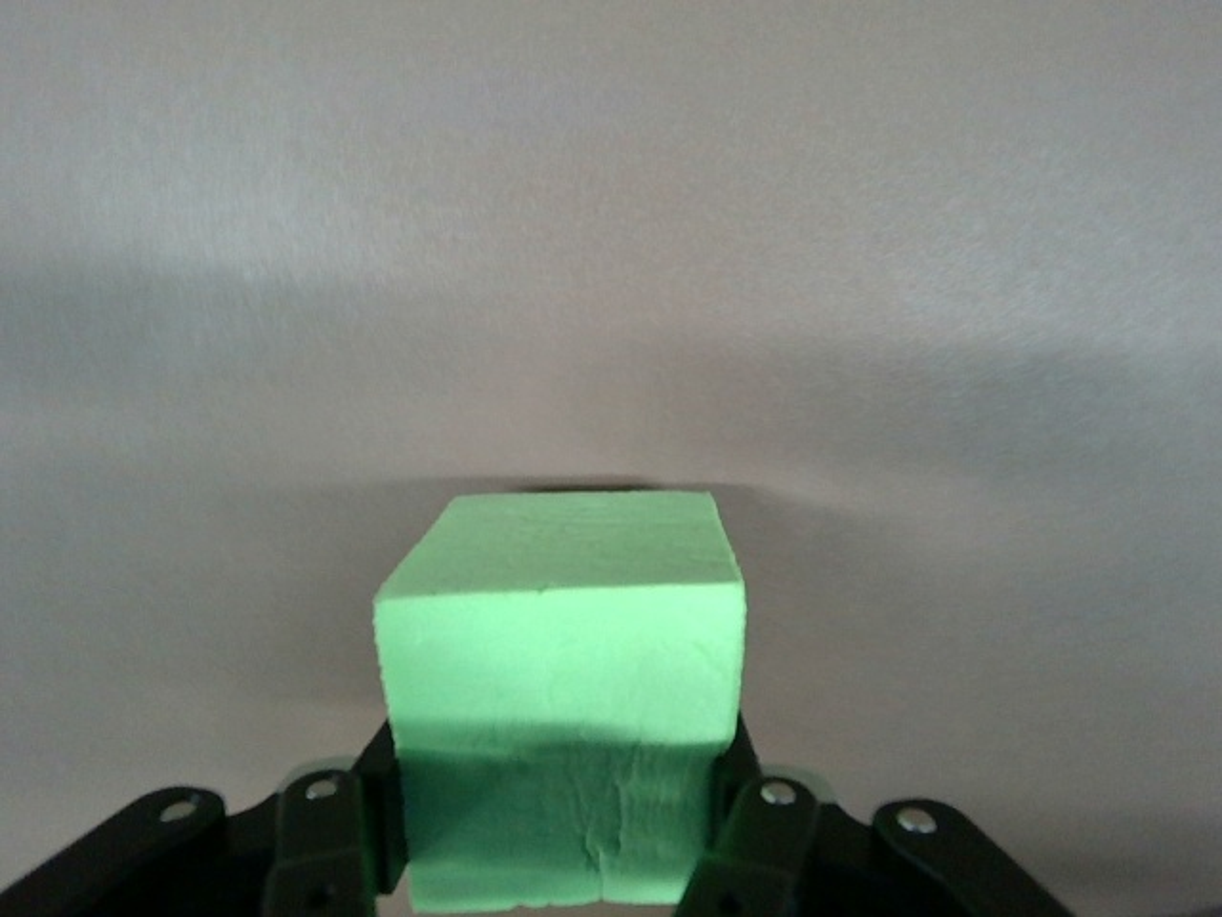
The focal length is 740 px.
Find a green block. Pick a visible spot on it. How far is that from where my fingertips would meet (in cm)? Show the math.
Where the fingertips would meet: pixel (570, 746), depth ≈ 16.4 cm
Green block: pixel (558, 629), depth ≈ 11.8 cm
Forward = object depth - fingertip depth = 11.8 - 16.4 = -4.6 cm
Right of the fingertips ≈ 0.1 cm
Down from the fingertips ≈ -3.6 cm
Straight-line distance = sqrt(forward^2 + right^2 + down^2) = sqrt((-4.6)^2 + 0.1^2 + (-3.6)^2) = 5.8 cm
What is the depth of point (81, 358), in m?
0.191
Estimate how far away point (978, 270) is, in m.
0.185
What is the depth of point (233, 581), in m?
0.204
